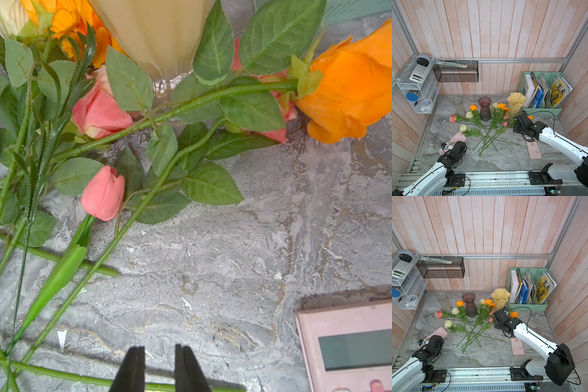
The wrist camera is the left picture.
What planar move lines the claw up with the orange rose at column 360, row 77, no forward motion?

right 12.5 centimeters, then up 9.1 centimeters

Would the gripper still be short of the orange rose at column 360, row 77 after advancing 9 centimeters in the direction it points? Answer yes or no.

yes

